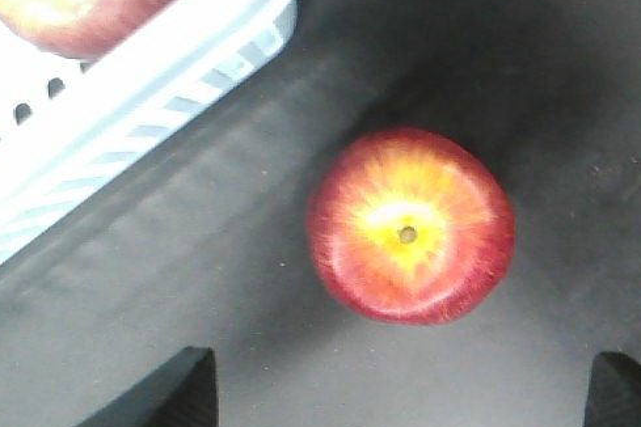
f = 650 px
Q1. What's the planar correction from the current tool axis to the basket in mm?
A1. 76 mm left; 42 mm up.

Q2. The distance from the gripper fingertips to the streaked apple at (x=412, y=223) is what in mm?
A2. 118 mm.

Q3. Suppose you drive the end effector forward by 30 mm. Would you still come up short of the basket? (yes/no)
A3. Yes.

